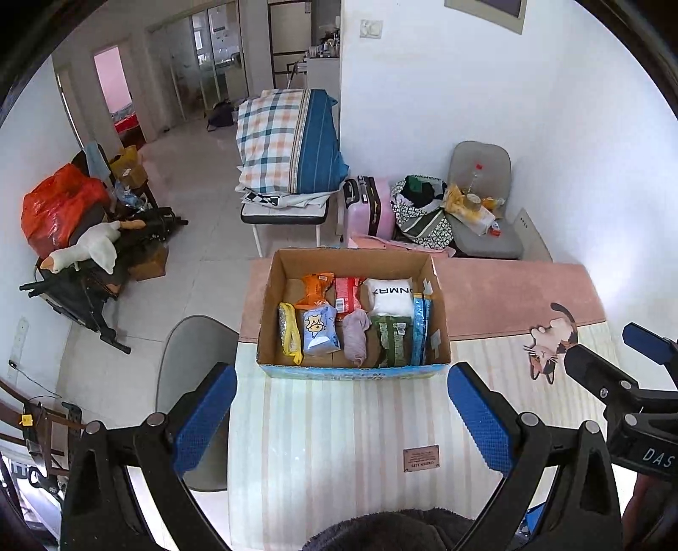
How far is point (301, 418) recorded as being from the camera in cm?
45.8

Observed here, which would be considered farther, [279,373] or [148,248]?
[148,248]

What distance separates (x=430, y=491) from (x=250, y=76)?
4388mm

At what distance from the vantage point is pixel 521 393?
47.2 cm

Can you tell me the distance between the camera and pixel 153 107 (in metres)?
2.54

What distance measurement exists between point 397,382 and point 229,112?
12.656ft

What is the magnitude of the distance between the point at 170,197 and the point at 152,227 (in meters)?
0.80

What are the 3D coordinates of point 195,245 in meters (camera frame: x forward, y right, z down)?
(1.642, -1.026, -0.305)

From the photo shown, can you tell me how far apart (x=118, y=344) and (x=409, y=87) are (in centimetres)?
211.6

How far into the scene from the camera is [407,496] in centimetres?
37.1

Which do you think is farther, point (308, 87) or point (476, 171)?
point (308, 87)

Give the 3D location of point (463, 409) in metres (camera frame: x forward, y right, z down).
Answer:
(0.093, 0.053, 0.052)

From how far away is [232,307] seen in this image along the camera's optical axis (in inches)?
54.74

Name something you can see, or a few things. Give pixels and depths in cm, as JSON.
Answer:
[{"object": "box", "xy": [271, 297], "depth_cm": 51.3}, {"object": "striped mat", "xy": [339, 424], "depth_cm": 45.4}]

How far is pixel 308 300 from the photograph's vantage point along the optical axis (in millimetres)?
548

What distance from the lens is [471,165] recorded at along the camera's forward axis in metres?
1.11

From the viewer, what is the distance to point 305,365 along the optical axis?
0.51 meters

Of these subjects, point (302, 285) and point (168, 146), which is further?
point (168, 146)
